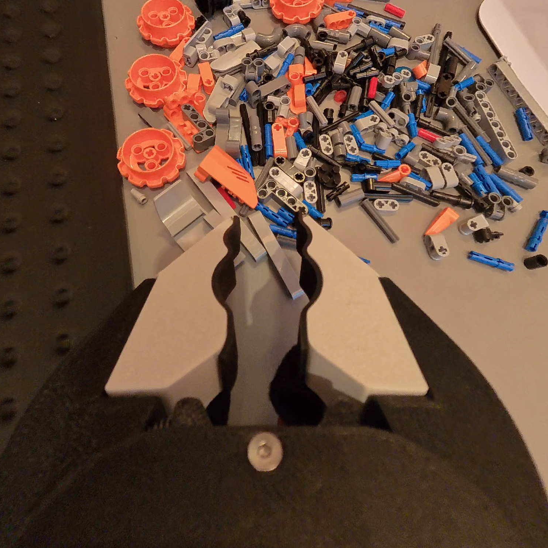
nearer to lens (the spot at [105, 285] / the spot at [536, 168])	spot at [105, 285]
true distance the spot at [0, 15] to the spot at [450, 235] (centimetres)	32.0
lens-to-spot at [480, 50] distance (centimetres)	21.4
